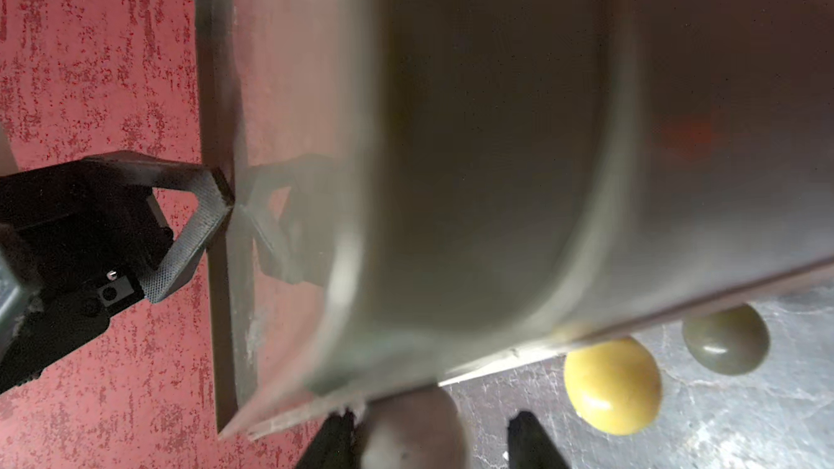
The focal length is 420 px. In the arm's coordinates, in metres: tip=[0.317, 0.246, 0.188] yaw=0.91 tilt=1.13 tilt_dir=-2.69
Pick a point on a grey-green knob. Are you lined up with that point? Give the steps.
Grey-green knob: at (412, 457)
Where the gripper would land if lowered vertically: (620, 376)
Error right in the picture ≈ 0.008 m (as if seen from straight overhead; perspective puts the point's pixel left of the landing spot)
Error up in the picture ≈ 0.003 m
Picture right, in the arm's axes = (cos(yaw), sin(yaw)) = (cos(0.91), sin(0.91)) = (0.614, 0.790)
Picture up, in the arm's axes = (-sin(yaw), cos(yaw)) = (-0.790, 0.614)
Move = error right · picture right + error up · picture up = 0.008 · (0.614, 0.790) + 0.003 · (-0.790, 0.614) = (0.003, 0.008) m
New position = tip + move = (0.317, 0.246) + (0.003, 0.008) = (0.320, 0.254) m
Length of the move = √(0.003² + 0.008²) = 0.009 m
Lined up (within 0.02 m)? 0.009 < 0.02, so yes
